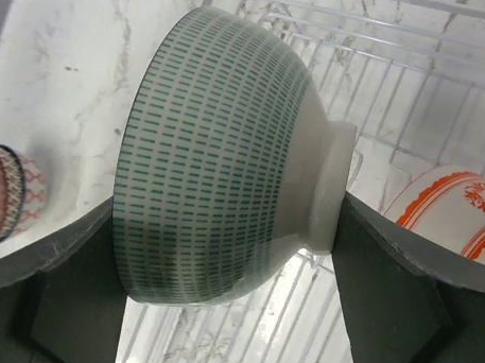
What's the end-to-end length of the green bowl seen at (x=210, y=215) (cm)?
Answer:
9.1
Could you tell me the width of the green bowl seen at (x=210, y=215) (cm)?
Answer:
6.5
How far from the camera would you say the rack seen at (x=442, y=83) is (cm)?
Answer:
32.4
